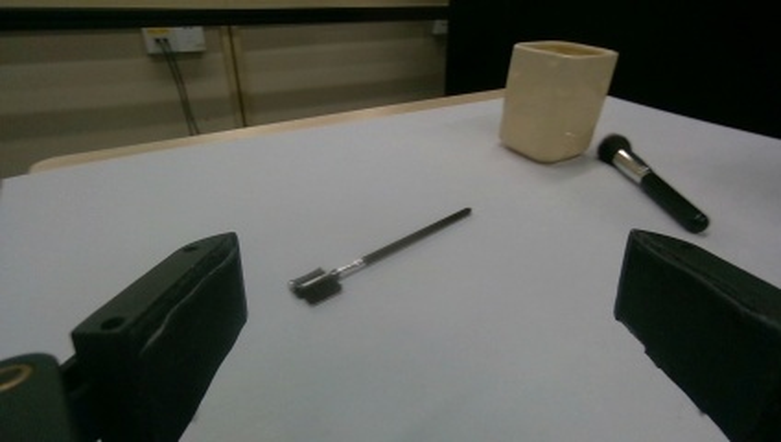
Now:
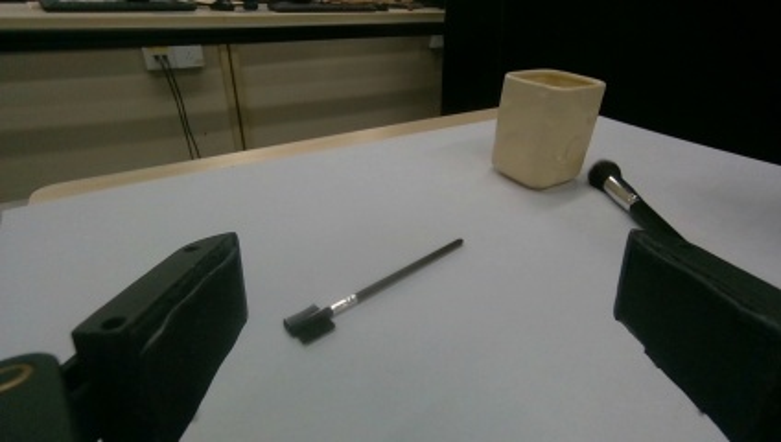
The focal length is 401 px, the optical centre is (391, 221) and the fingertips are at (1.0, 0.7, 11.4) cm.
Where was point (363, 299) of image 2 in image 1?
[370, 263]
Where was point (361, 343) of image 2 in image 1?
[369, 306]
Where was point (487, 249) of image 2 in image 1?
[495, 219]
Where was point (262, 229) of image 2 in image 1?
[262, 199]
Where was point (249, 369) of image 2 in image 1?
[255, 328]
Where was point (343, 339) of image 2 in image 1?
[350, 302]
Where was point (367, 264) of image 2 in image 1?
[373, 231]
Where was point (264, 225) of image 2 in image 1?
[264, 196]
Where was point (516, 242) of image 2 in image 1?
[525, 212]
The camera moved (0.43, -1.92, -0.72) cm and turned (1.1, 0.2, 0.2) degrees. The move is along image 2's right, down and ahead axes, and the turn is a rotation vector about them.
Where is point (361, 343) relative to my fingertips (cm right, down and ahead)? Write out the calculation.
In image 1: (369, 306)
Lens distortion: small
With the camera's turn undone = (369, 306) rotated by (-1.1, -0.2, -0.2) degrees = (368, 314)
Parallax in y = 314 - 343 = -29 px
Pixels from centre = 314 - 221 = 93 px
Depth = (focal length * move down - pixels from centre * move ahead) / parallax = (401 * (-1.92) - 93 * (-0.72)) / (-29) = (-769.92 - (-66.96)) / (-29) = -702.96 / (-29) = 24.2 cm
Right of the camera = (x - centre x) * depth / focal length = (361 - 391) * 24.2 / 401 = -1.8 cm
Down from the camera = (y - centre y) * depth / focal length = (343 - 221) * 24.2 / 401 = 7.4 cm
From the fingertips = (right, down, depth) - fingertips = (-1.8, 7.4, 24.2) - (1.0, 0.7, 11.4) = (-2.8, 6.7, 12.8) cm
Between the fingers? no
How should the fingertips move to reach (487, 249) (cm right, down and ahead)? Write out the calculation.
In image 1: (495, 219)
Lens distortion: small
With the camera's turn undone = (495, 219) rotated by (-1.1, -0.2, -0.2) degrees = (494, 226)
Parallax in y = 226 - 249 = -23 px
Pixels from centre = 226 - 221 = 5 px
Depth = (focal length * move down - pixels from centre * move ahead) / parallax = (401 * (-1.92) - 5 * (-0.72)) / (-23) = (-769.92 - (-3.6)) / (-23) = -766.32 / (-23) = 33.3 cm
Right of the camera = (x - centre x) * depth / focal length = (487 - 391) * 33.3 / 401 = 8.0 cm
Down from the camera = (y - centre y) * depth / focal length = (249 - 221) * 33.3 / 401 = 2.3 cm
From the fingertips = (right, down, depth) - fingertips = (8.0, 2.3, 33.3) - (1.0, 0.7, 11.4) = (7.0, 1.6, 21.9) cm
Between the fingers? no
